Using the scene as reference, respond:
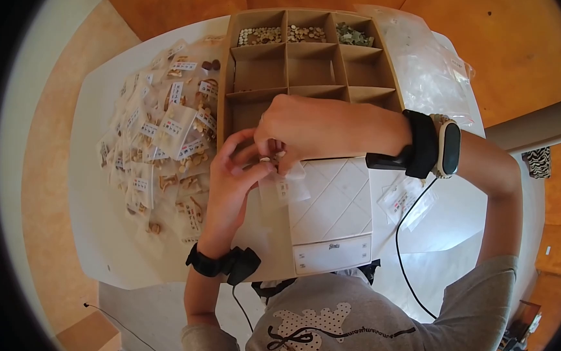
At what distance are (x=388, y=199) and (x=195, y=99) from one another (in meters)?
0.362

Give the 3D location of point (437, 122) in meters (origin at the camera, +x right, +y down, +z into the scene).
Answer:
(0.132, -0.044, 0.125)

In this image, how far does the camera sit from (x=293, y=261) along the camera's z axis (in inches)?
11.39

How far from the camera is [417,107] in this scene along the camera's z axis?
1.021 ft

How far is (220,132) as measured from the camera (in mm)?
265

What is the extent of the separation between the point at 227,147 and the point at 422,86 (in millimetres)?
374

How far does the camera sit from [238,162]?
0.252 meters

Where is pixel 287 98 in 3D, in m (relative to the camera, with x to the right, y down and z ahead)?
(0.005, -0.068, 0.168)

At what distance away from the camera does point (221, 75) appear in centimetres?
27.0

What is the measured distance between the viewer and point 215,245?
0.714 ft

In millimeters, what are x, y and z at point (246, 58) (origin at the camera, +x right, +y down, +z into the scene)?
(-68, -214, 318)

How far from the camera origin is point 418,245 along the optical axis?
31.1 centimetres

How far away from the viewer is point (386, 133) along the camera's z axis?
142 mm

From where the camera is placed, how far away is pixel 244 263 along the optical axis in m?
0.249

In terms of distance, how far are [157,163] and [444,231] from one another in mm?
566

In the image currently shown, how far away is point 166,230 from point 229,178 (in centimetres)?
19.5

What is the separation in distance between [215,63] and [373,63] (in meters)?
0.305

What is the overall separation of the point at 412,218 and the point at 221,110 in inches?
14.94
